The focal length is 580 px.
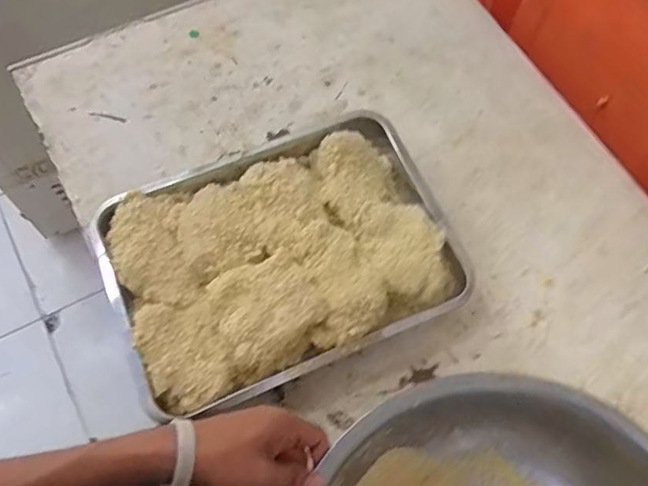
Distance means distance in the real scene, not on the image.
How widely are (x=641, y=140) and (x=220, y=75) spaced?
2.115 ft

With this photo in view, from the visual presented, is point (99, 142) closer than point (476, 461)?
No

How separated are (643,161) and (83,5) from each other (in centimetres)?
97.7

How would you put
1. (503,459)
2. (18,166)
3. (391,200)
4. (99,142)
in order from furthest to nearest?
(18,166), (99,142), (391,200), (503,459)

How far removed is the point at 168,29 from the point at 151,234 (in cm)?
36.1

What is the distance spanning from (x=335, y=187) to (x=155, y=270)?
0.758 feet

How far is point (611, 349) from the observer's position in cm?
67.8

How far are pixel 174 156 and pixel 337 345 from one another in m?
0.348

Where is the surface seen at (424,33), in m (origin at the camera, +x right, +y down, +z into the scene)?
(0.149, -0.313, 0.859)

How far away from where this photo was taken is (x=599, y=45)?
34.80 inches

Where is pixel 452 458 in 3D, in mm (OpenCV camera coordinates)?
(136, 227, 605)

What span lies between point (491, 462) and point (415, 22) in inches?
24.43

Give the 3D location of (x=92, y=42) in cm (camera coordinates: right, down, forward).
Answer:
(-33.2, -28.8, 85.4)

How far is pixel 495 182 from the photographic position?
0.767 m

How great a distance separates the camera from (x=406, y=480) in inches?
23.38

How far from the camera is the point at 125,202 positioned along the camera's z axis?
69.6 cm

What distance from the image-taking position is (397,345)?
0.684m

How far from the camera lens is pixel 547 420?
597 mm

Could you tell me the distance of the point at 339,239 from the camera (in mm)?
668

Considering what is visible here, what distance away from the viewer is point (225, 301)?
638 mm

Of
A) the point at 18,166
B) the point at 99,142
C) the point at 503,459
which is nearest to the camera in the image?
the point at 503,459

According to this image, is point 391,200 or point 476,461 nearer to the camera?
point 476,461
